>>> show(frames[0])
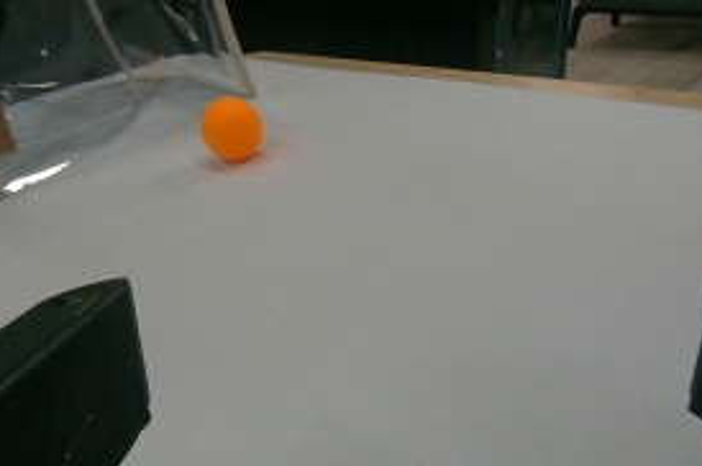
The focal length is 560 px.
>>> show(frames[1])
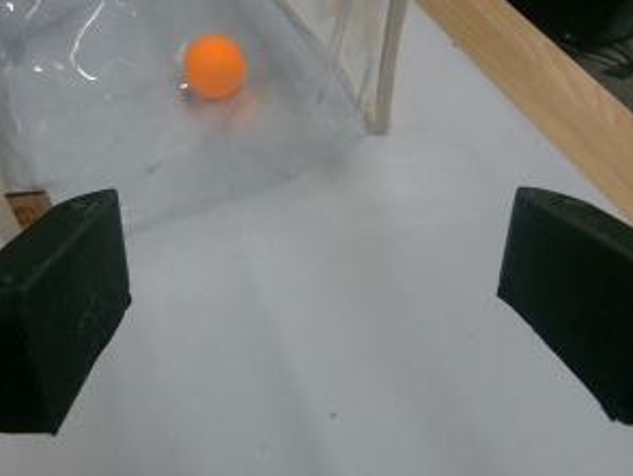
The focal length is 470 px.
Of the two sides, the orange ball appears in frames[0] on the left.
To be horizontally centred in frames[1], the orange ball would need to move right.
